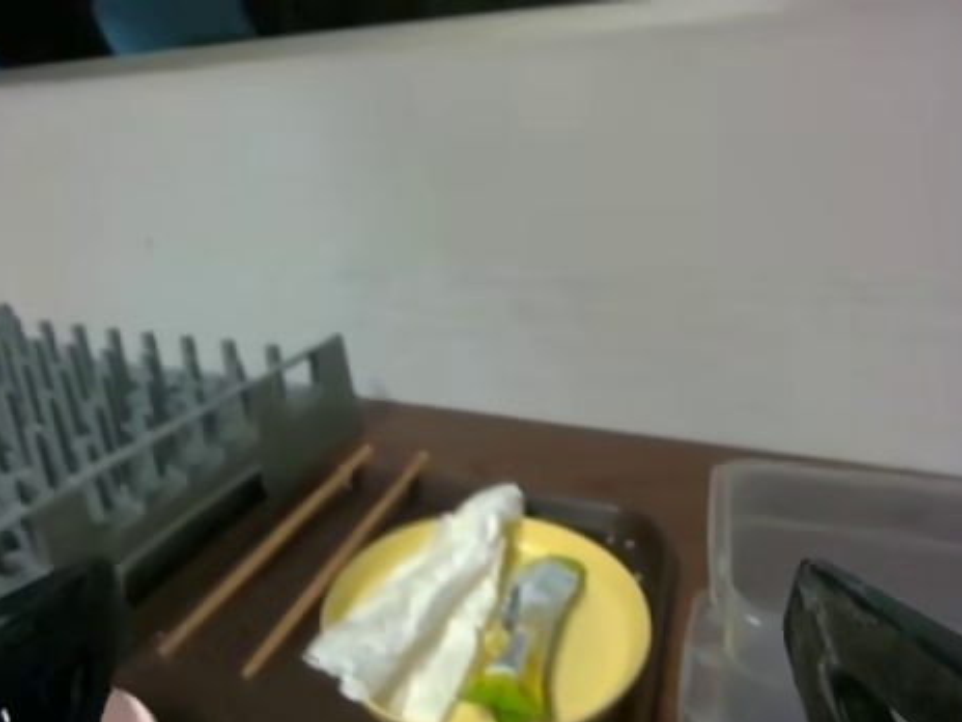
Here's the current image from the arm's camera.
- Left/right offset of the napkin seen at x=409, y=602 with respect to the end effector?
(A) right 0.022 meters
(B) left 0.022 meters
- (B)
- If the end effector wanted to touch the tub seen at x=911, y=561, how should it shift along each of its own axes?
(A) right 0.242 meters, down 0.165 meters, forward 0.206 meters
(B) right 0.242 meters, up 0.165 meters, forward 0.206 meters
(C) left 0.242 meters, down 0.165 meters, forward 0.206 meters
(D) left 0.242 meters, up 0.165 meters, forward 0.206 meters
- (A)
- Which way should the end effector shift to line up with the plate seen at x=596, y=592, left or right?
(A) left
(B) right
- (B)
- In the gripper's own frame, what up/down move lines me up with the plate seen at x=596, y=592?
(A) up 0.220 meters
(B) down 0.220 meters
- (B)
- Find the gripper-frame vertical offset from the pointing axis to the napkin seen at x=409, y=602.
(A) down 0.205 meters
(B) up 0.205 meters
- (A)
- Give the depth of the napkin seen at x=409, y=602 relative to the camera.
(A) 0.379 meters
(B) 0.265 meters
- (A)
